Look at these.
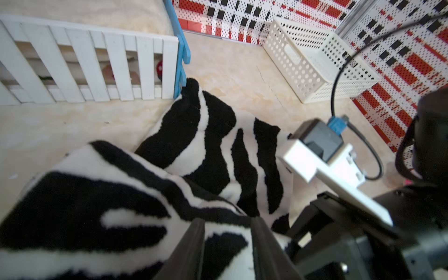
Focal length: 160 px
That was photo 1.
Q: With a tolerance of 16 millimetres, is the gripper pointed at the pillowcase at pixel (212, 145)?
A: no
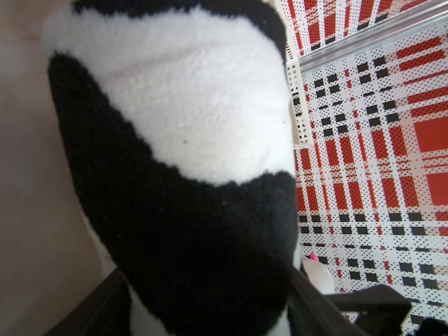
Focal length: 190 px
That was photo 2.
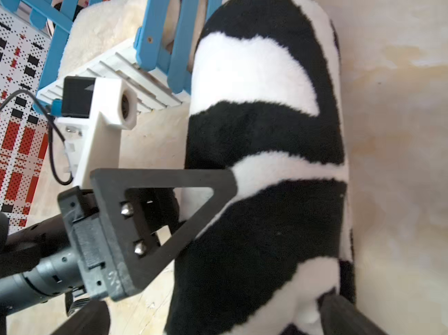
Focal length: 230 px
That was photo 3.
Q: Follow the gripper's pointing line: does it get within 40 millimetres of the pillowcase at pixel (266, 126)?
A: no
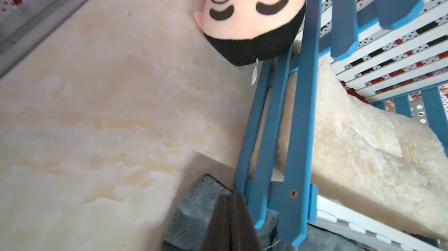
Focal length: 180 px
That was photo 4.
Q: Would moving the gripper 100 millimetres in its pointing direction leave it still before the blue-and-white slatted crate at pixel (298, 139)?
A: no
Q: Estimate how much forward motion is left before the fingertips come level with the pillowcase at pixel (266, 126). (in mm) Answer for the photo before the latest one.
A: approximately 78 millimetres
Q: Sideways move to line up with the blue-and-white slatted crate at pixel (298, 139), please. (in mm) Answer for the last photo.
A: 56 millimetres to the right
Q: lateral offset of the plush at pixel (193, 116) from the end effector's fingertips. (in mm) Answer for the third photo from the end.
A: 3 millimetres to the left
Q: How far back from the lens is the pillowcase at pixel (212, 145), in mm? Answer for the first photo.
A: approximately 249 millimetres
